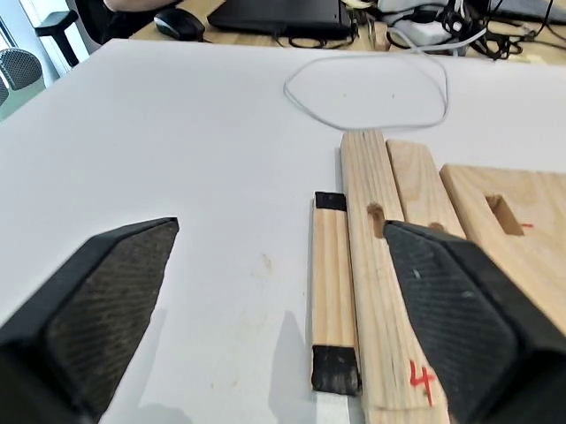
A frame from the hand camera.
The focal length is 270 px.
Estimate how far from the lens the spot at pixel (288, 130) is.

27 cm

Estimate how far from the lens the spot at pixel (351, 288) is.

16 cm

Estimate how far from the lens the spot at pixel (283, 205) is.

21 cm

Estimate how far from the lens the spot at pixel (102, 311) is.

6 cm

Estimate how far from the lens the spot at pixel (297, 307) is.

16 cm

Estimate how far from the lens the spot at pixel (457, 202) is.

18 cm

